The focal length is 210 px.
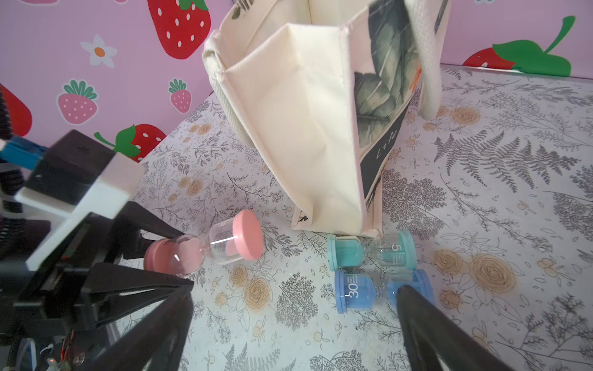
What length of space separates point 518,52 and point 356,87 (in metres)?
0.451

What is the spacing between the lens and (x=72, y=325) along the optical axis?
0.162 m

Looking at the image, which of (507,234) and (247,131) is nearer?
(247,131)

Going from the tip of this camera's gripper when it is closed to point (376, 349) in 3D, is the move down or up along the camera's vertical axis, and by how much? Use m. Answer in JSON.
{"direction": "down", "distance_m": 0.123}

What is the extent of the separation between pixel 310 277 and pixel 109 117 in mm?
638

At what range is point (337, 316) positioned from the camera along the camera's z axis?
0.845 feet

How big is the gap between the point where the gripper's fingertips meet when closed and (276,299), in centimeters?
21.9

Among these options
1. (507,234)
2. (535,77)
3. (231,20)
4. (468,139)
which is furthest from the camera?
(535,77)

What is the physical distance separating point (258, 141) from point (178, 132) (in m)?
0.531

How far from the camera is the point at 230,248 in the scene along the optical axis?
7.52 inches

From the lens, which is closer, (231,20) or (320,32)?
(320,32)

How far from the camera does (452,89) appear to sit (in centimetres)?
38.7

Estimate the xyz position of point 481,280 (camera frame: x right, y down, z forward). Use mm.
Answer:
(213, 104, 235)

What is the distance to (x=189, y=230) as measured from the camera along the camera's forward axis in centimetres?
39.8

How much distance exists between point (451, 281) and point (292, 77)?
0.273 m

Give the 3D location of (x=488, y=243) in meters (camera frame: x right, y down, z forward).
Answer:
(0.237, 0.069, 0.251)

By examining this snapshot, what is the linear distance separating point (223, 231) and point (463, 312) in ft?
0.880

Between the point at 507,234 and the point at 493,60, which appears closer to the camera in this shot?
the point at 507,234

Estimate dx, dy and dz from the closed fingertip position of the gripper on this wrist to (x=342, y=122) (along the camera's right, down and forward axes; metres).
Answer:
(0.037, -0.093, 0.064)

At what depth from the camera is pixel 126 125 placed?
0.582m

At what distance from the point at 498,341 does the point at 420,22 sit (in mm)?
283

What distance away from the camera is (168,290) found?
18.2 centimetres

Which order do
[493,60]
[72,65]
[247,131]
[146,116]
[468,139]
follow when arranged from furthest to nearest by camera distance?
[146,116]
[72,65]
[493,60]
[468,139]
[247,131]

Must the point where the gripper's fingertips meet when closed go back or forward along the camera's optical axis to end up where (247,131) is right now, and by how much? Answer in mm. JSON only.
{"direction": "forward", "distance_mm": 63}

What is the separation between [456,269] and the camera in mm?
247

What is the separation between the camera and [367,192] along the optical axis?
0.818ft

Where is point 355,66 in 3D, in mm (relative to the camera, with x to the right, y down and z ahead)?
(40, -70, 134)
